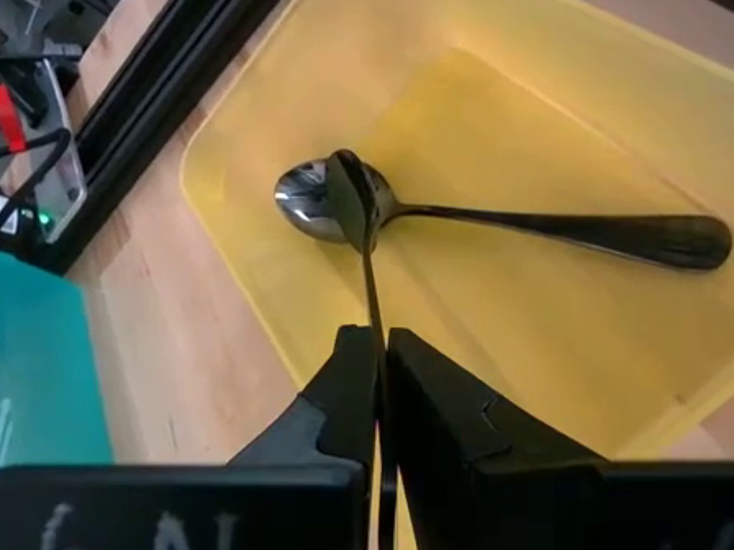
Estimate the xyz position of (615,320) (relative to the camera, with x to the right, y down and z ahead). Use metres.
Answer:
(0.078, 0.014, 0.173)

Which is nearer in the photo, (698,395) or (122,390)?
(698,395)

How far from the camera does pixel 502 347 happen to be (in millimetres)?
191

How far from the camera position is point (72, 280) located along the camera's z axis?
37.1 cm

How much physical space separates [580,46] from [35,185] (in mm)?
345

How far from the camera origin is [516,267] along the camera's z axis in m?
0.19

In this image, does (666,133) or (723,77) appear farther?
(666,133)

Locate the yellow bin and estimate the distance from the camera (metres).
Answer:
(230,244), 0.199 metres

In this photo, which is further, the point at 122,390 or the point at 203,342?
the point at 122,390

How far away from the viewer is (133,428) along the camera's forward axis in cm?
29.6

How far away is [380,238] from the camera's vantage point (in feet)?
0.76

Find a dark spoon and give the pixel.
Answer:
[354, 200]

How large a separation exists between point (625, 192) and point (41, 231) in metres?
0.37

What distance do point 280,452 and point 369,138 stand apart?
204 mm

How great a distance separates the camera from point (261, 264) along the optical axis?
7.97 inches

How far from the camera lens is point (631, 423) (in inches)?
6.46

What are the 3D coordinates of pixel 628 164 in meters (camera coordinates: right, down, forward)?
(0.087, -0.037, 0.181)

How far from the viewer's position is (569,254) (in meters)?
0.18

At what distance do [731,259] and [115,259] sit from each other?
33.2 centimetres
